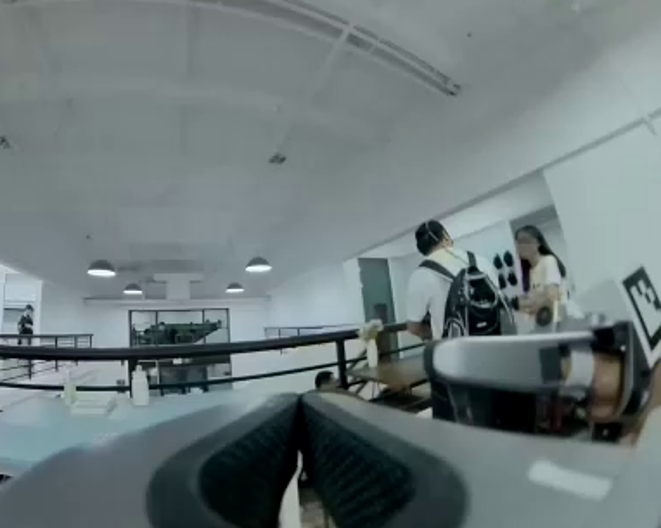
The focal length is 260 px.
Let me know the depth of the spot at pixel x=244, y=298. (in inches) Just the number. 259
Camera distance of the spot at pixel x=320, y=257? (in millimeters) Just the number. 5142
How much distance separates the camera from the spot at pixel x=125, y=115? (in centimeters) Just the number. 232
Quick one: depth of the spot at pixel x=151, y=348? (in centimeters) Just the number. 126
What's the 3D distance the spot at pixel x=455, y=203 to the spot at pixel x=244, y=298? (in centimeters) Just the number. 547
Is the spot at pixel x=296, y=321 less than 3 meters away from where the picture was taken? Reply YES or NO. NO.
